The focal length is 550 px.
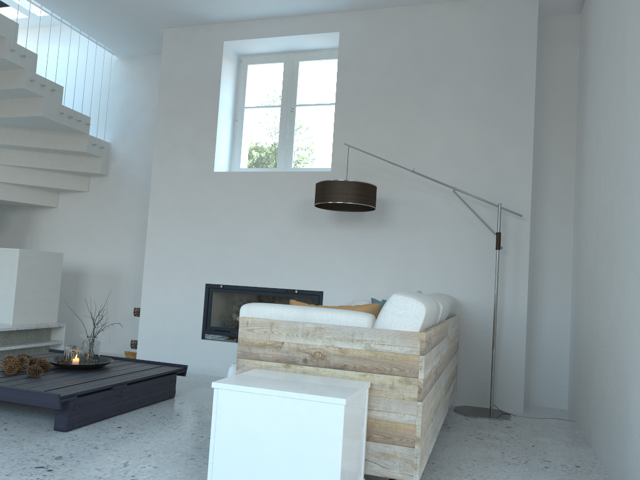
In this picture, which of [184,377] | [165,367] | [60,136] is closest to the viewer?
[165,367]

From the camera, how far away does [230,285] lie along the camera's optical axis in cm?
494

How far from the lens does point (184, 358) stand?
5001 mm

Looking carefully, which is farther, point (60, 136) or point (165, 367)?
point (60, 136)

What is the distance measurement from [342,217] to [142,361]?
1.95 metres

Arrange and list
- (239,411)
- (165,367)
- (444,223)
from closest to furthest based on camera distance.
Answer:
(239,411) → (165,367) → (444,223)

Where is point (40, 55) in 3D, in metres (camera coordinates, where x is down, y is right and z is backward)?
(-2.25, -3.28, -6.49)

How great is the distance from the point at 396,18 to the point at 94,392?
12.1ft

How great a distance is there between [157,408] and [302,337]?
173 cm

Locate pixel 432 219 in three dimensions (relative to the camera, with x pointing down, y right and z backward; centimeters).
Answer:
(-22, 90, -443)

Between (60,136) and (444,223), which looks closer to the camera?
(444,223)

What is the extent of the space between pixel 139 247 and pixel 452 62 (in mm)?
3614

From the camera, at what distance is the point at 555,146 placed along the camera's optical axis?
457 centimetres

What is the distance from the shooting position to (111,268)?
5948mm

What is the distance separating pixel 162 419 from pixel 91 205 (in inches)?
138

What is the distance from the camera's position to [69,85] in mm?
6325

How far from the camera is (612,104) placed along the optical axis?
307cm

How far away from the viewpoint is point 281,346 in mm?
2334

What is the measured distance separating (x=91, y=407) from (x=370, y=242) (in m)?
2.43

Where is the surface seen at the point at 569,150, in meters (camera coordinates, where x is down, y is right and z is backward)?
(-0.79, 2.04, -4.53)

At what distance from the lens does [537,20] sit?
4.32 meters

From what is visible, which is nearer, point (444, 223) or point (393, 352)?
point (393, 352)

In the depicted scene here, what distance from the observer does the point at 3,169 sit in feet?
19.0
